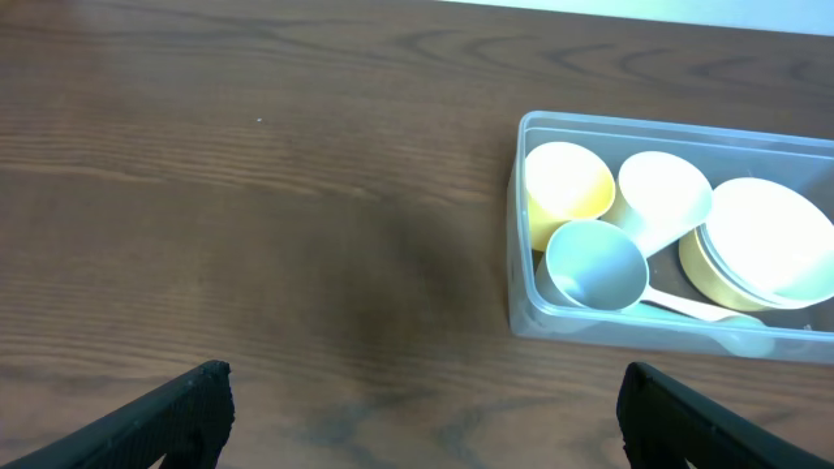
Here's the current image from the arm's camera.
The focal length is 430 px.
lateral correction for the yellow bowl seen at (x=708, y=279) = Right
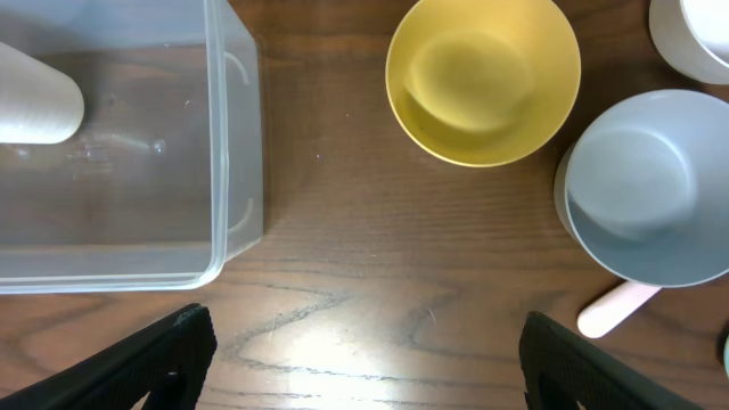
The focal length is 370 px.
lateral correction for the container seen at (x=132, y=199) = Left
